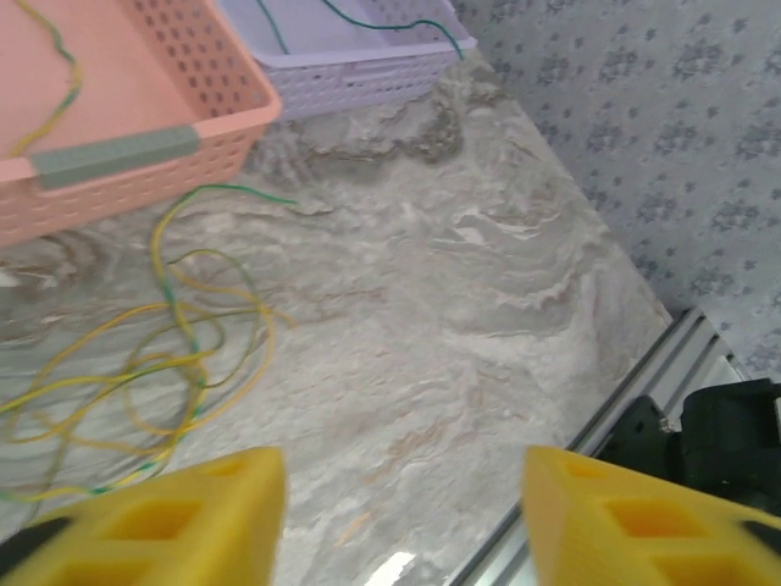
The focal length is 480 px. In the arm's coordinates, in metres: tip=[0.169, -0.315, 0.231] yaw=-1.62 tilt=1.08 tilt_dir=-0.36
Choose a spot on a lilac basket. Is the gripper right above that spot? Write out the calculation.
Lilac basket: pixel (343, 66)
Spot straight below the gripper: (205, 543)
Gap right in the image ≈ 0.021 m
Gap up in the image ≈ 0.321 m
Image right, in the arm's axes = (cos(yaw), sin(yaw)) = (cos(-1.62), sin(-1.62)) = (-0.049, -0.999)
Image up, in the arm's axes = (-sin(yaw), cos(yaw)) = (0.999, -0.049)
Move = gap right × image right + gap up × image up = 0.021 × (-0.049, -0.999) + 0.321 × (0.999, -0.049) = (0.320, -0.037) m
Target = tip + move = (0.169, -0.315) + (0.320, -0.037) = (0.489, -0.352) m
Distance to move = √(0.320² + (-0.037)²) = 0.322 m
Lined up (within 0.02 m)? 0.322 ≥ 0.02, so no
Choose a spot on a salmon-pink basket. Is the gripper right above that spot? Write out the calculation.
Salmon-pink basket: pixel (169, 112)
Spot straight below the gripper: (205, 543)
Gap right in the image ≈ -0.087 m
Gap up in the image ≈ 0.280 m
Image right, in the arm's axes = (cos(yaw), sin(yaw)) = (cos(-1.62), sin(-1.62)) = (-0.049, -0.999)
Image up, in the arm's axes = (-sin(yaw), cos(yaw)) = (0.999, -0.049)
Move = gap right × image right + gap up × image up = -0.087 × (-0.049, -0.999) + 0.280 × (0.999, -0.049) = (0.284, 0.073) m
Target = tip + move = (0.169, -0.315) + (0.284, 0.073) = (0.453, -0.242) m
Distance to move = √(0.284² + 0.073²) = 0.293 m
Lined up (within 0.02 m)? 0.293 ≥ 0.02, so no
